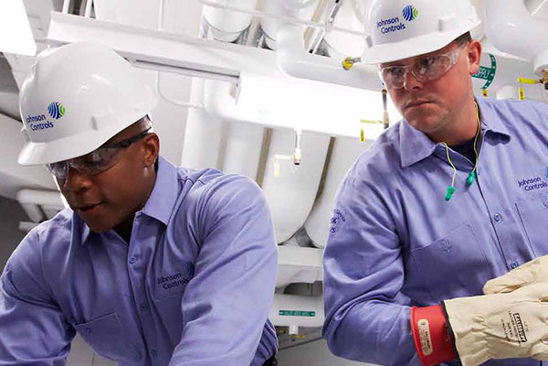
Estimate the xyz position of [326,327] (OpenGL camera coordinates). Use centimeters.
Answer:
(11, -31, -124)

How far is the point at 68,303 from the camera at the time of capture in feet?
4.26

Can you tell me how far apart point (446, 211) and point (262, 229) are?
0.39 metres

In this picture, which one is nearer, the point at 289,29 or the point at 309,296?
the point at 289,29

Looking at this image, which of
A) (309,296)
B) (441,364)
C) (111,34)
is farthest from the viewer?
(309,296)

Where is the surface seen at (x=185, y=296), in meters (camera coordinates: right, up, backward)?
(-0.17, -0.22, -1.10)

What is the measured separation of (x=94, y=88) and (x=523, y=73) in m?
1.61

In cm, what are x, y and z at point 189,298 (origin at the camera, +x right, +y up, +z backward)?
(-16, -22, -109)

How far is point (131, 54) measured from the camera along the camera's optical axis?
71.9 inches

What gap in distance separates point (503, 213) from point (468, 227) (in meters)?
0.08

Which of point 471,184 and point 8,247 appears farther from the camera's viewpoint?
point 8,247

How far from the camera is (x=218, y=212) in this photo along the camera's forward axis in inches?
46.3

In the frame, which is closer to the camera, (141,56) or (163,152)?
(141,56)

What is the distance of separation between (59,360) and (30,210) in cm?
285

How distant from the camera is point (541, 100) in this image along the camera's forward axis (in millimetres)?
2123

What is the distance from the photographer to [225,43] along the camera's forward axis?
77.7 inches

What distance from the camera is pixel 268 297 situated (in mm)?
1118

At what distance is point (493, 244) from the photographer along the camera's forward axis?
46.2 inches

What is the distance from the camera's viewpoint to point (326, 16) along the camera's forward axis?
6.42ft

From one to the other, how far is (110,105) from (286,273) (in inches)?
108

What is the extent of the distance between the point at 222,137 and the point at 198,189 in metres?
1.52

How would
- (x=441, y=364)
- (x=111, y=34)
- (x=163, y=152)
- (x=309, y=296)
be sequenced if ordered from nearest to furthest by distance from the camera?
(x=441, y=364)
(x=111, y=34)
(x=163, y=152)
(x=309, y=296)

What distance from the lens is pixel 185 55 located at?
6.24 feet
